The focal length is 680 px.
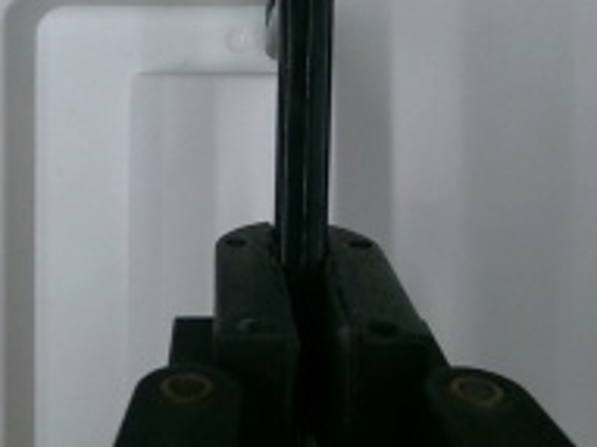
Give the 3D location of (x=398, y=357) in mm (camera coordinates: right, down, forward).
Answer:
(11, 15, 78)

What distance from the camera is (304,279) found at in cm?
9.5

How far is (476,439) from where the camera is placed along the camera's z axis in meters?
0.067

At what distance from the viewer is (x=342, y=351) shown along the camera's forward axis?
7.9 centimetres

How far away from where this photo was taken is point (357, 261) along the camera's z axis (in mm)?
99

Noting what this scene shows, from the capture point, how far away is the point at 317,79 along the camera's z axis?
0.301 ft

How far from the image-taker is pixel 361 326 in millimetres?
80

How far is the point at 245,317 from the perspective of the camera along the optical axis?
0.081m

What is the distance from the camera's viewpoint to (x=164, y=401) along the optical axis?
0.227 ft

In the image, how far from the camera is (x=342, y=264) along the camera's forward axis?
9.6 centimetres

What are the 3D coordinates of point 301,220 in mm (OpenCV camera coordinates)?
(0, 0, 94)
